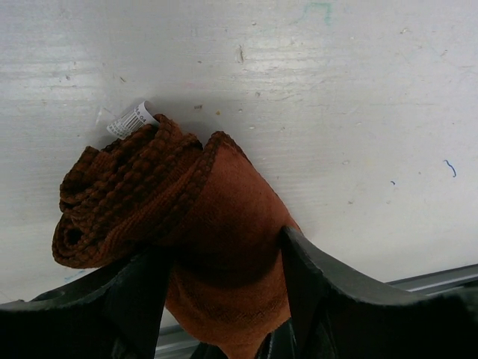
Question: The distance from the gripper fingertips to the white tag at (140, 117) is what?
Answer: roughly 6.8 cm

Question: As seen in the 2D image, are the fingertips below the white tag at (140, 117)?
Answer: Yes.

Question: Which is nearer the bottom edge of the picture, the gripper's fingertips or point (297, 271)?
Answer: Point (297, 271) is nearer the bottom of the picture than the gripper's fingertips.

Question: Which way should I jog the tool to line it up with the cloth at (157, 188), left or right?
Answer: The answer is left.

